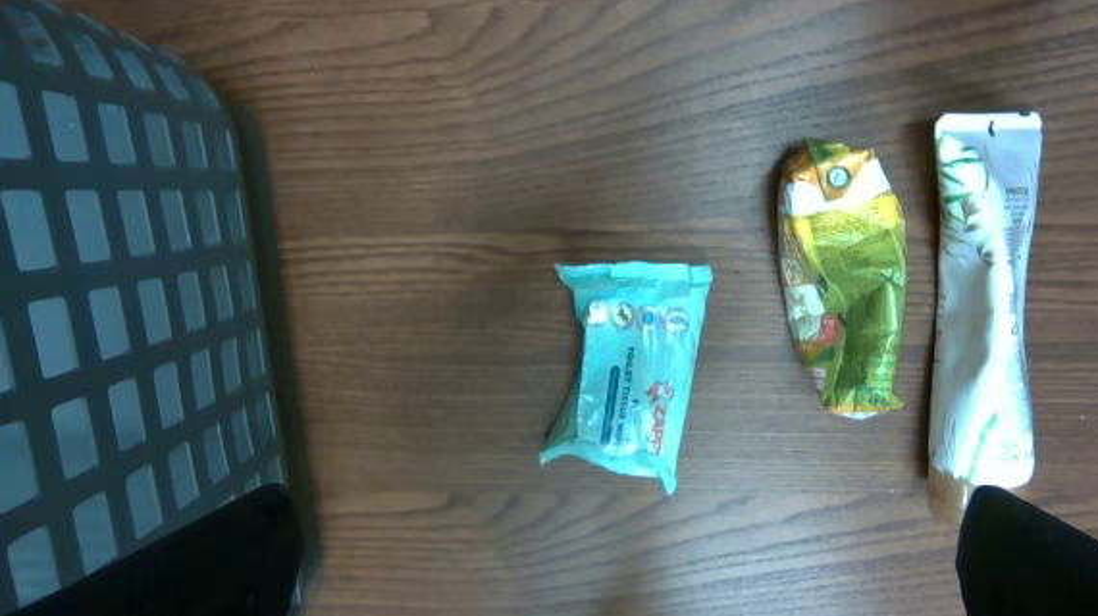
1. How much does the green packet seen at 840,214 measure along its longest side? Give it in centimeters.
12.9 cm.
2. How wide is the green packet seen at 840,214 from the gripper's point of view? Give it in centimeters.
6.3 cm.
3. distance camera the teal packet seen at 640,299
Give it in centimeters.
34.1 cm.
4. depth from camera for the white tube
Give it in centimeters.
31.0 cm.
